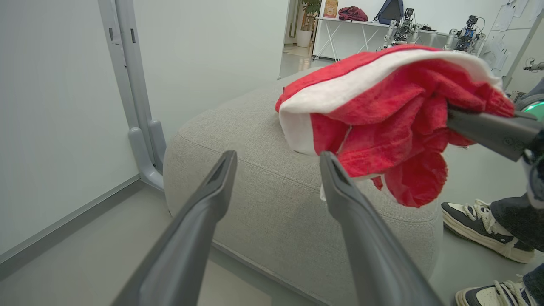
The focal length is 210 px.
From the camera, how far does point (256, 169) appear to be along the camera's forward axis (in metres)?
0.358

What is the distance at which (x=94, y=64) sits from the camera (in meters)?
0.464

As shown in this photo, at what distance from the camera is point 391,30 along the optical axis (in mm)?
2953

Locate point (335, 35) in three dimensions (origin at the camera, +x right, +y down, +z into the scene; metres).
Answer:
(1.120, -1.983, 3.688)

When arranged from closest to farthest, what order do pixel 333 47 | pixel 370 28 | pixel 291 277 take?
pixel 291 277, pixel 370 28, pixel 333 47

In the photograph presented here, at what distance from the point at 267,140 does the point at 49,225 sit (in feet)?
1.868

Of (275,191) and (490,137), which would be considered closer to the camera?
(490,137)

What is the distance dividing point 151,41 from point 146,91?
5.44 inches

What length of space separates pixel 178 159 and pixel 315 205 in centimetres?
28.3

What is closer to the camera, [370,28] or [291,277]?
[291,277]

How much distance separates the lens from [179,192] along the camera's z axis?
17.06 inches

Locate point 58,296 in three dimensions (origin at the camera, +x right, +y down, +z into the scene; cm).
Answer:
(-46.4, 32.6, 41.0)

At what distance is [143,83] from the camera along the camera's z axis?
1.928ft

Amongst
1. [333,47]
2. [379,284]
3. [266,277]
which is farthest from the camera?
[333,47]

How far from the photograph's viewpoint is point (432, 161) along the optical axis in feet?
0.529

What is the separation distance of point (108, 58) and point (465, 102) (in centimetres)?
65.9

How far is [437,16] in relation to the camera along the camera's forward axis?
296.4 centimetres

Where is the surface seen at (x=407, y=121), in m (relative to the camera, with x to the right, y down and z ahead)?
(0.089, -0.016, 0.136)

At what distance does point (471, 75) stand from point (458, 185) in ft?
4.032

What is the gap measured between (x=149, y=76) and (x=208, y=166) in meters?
0.403

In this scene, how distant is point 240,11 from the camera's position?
853 mm

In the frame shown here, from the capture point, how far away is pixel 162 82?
640 millimetres

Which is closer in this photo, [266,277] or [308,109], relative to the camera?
[308,109]
